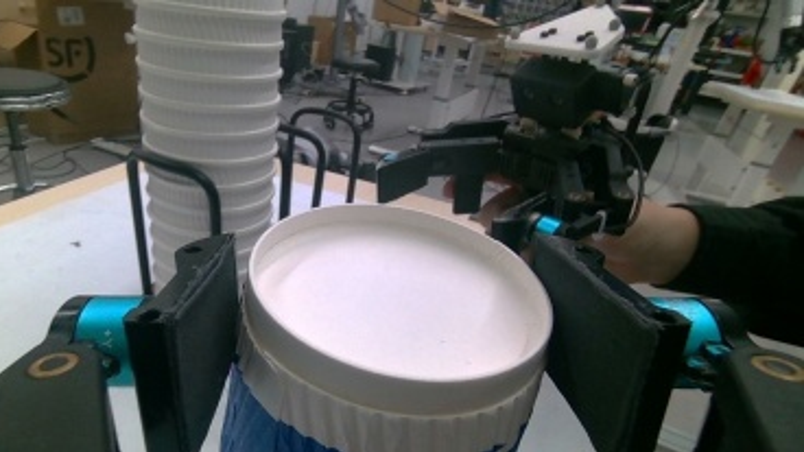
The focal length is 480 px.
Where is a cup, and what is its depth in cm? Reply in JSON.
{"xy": [387, 372], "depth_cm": 7.1}
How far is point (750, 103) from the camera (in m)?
2.392
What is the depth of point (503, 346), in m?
0.084
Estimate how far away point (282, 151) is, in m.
0.310
